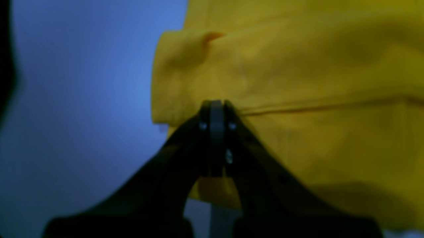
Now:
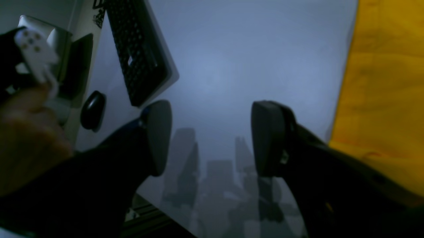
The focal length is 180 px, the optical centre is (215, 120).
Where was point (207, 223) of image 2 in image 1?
out of view
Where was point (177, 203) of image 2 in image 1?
out of view
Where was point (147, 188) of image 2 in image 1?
out of view
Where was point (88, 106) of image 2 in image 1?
out of view
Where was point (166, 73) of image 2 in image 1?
out of view
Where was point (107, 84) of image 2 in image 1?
out of view
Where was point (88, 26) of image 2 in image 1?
out of view
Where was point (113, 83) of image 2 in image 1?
out of view
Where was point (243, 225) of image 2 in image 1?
out of view
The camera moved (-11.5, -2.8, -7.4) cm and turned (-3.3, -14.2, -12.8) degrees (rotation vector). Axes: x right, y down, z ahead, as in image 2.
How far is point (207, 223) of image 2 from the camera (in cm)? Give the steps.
Same point in image 1: out of view, so can't triangulate
Depth by eye ≈ 27.5 cm
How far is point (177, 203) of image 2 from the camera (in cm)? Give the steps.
Same point in image 1: out of view, so can't triangulate
Depth by eye ≈ 31.8 cm
